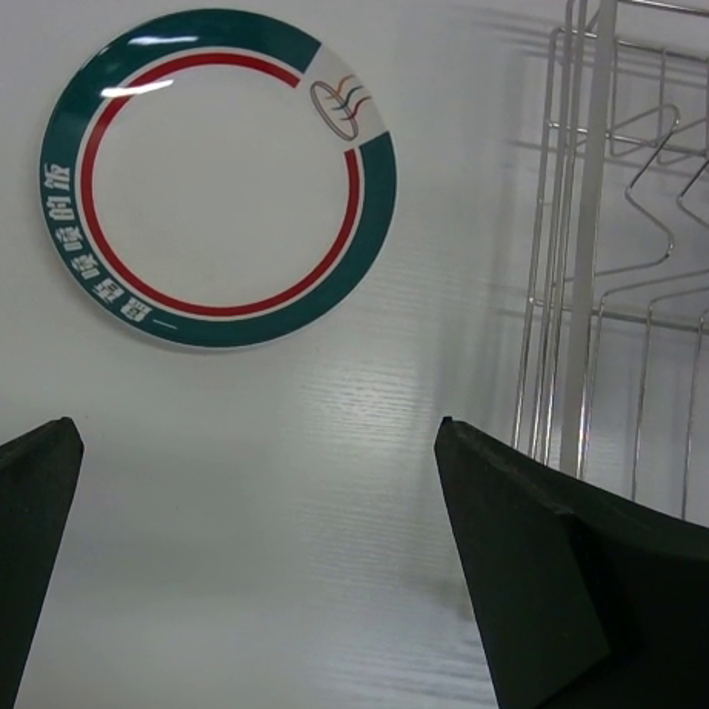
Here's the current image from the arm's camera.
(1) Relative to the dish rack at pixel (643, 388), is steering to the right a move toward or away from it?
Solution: Toward.
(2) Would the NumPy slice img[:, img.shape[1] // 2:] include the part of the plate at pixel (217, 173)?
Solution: No.
